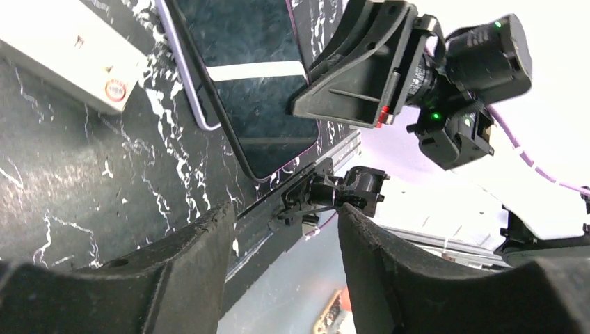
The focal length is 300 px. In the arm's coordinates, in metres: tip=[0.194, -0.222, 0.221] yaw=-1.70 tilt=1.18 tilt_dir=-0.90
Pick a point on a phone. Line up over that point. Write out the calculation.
Phone: at (248, 64)
Going straight down, the gripper lands at: (77, 170)
Error right in the image ≈ 0.034 m
Error up in the image ≈ 0.077 m
Image right, in the arm's axes = (cos(yaw), sin(yaw)) = (cos(-1.70), sin(-1.70)) = (-0.129, -0.992)
Image up, in the arm's axes = (-sin(yaw), cos(yaw)) = (0.992, -0.129)
Move = error right × image right + error up × image up = 0.034 × (-0.129, -0.992) + 0.077 × (0.992, -0.129) = (0.072, -0.044) m
Target = tip + move = (0.194, -0.222) + (0.072, -0.044) = (0.266, -0.266) m
Length of the move = √(0.072² + (-0.044)²) = 0.084 m
Lined up already (within 0.02 m)? 0.084 ≥ 0.02, so no
